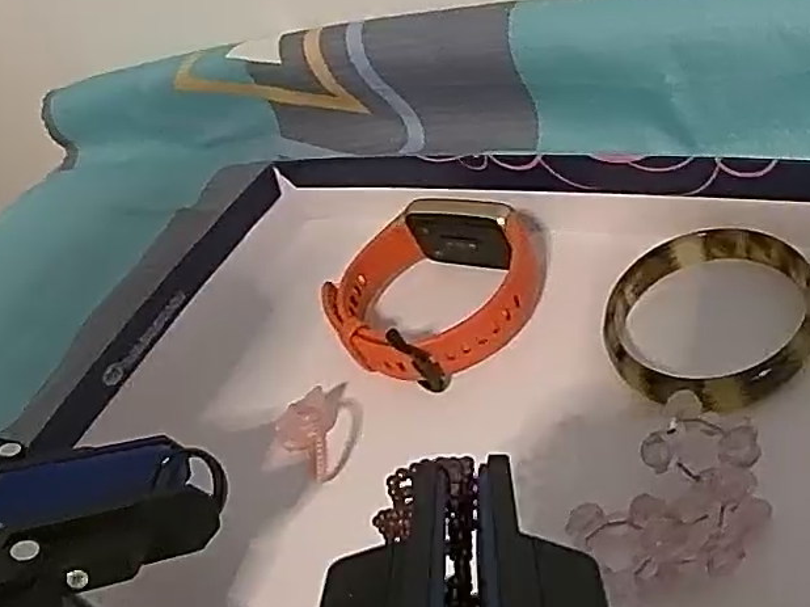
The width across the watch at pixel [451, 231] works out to 2.7 in.
